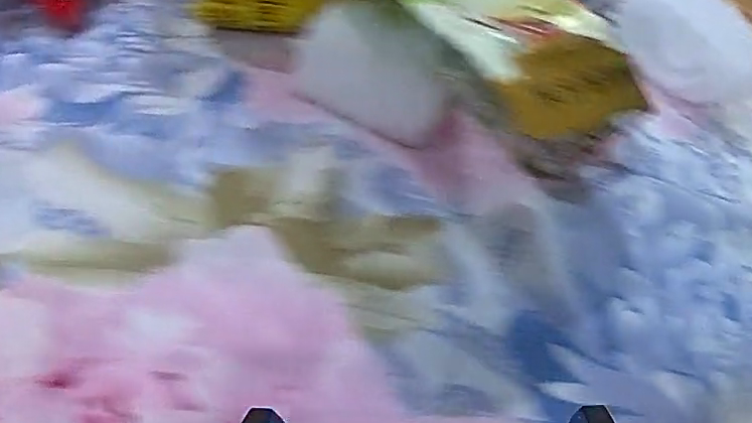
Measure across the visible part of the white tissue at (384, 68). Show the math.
Physical size ≈ 5.0 cm
Edges: (306, 29), (447, 100)
Apparent size = √((447 - 306)² + (100 - 29)²) = 158 px
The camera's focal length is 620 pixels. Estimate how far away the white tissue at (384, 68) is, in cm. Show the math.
Depth = focal length · physical size / apparent size = 620 · 5.0 / 158 = 19.6 cm
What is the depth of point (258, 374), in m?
0.13
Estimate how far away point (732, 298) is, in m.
0.21
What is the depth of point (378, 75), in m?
0.18
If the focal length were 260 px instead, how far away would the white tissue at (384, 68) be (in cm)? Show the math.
Depth = focal length · physical size / apparent size = 260 · 5.0 / 158 = 8.2 cm
